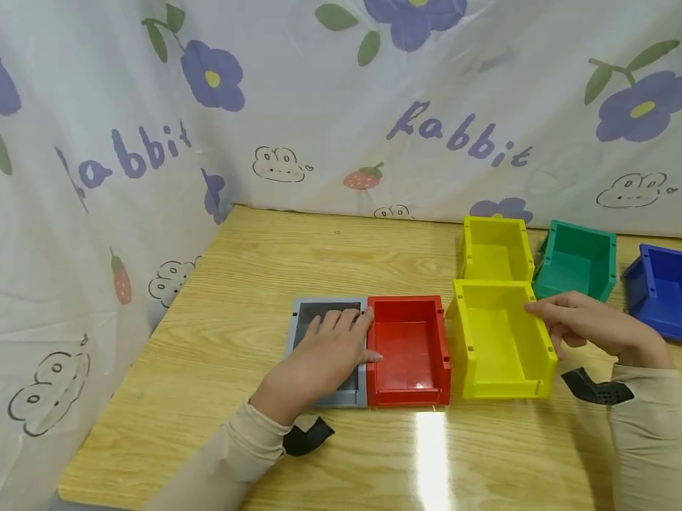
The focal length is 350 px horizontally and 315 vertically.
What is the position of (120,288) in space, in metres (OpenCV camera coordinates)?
(-0.286, 0.047, 0.500)

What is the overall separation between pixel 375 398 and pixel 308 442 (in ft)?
0.345

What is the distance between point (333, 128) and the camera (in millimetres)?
549

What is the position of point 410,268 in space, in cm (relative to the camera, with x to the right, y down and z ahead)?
(12.6, 2.6, 61.9)

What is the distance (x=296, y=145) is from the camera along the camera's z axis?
0.595 metres

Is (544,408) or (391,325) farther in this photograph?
(391,325)

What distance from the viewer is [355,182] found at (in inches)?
24.96

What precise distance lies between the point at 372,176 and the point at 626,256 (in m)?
0.496

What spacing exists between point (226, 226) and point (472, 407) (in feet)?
1.895

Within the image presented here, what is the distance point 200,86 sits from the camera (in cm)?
54.8

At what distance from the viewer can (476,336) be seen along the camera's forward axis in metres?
0.483

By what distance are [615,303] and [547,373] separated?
0.257m

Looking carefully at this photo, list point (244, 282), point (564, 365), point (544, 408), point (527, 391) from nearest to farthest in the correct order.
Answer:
point (527, 391) < point (544, 408) < point (564, 365) < point (244, 282)

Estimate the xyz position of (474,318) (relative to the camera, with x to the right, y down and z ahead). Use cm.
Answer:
(19.8, 10.5, 49.6)

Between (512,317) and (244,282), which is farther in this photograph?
(244,282)

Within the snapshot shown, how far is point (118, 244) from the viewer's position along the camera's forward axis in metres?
0.515

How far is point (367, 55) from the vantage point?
1.450 ft

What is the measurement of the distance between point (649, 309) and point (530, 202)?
10.53 inches

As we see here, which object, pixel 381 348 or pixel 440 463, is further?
pixel 381 348

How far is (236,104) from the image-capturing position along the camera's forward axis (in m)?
0.554

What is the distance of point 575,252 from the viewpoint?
570mm

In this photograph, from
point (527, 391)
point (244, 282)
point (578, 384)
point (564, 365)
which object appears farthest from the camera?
point (244, 282)

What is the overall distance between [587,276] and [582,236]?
0.263 ft
